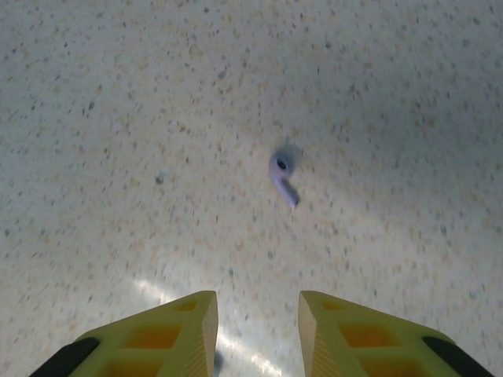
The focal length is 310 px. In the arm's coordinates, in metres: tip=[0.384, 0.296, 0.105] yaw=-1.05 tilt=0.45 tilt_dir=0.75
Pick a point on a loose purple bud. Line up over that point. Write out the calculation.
Loose purple bud: at (283, 177)
Going straight down, the gripper lands at: (273, 245)
Gap right in the picture ≈ 0.006 m
Gap up in the picture ≈ 0.041 m
Picture right, in the arm's axes = (cos(yaw), sin(yaw)) = (cos(-1.05), sin(-1.05)) = (0.498, -0.867)
Picture up, in the arm's axes = (-sin(yaw), cos(yaw)) = (0.867, 0.498)
Move = gap right × picture right + gap up × picture up = 0.006 × (0.498, -0.867) + 0.041 × (0.867, 0.498) = (0.039, 0.015) m
Target = tip + move = (0.384, 0.296) + (0.039, 0.015) = (0.423, 0.311) m
Length of the move = √(0.039² + 0.015²) = 0.042 m
Lined up before the move (within 0.02 m)? 0.042 ≥ 0.02, so no
